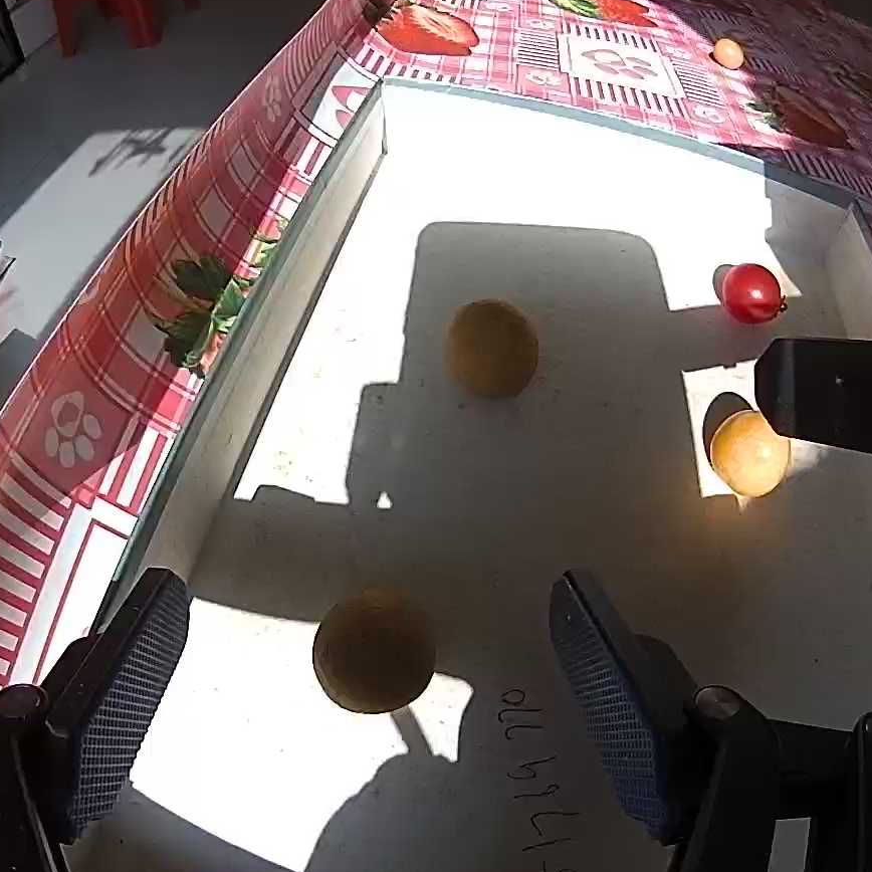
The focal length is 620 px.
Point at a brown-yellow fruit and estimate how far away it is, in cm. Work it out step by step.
Location: (375, 653)
Opposite edges: (312, 652), (436, 652)
Size in pixels = 436 - 312 = 124 px
Actual size ~ 2.6 cm
Distance = focal length * actual size / size in pixels = 620 * 2.6 / 124 = 13.0 cm
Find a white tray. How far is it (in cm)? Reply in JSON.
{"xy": [343, 201], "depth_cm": 20.8}
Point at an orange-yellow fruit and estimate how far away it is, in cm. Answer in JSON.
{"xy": [749, 452], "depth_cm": 14.1}
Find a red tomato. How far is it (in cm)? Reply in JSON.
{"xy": [751, 291], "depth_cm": 17.7}
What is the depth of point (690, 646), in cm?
13.0
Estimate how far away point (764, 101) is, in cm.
29.6
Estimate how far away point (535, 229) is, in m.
0.21
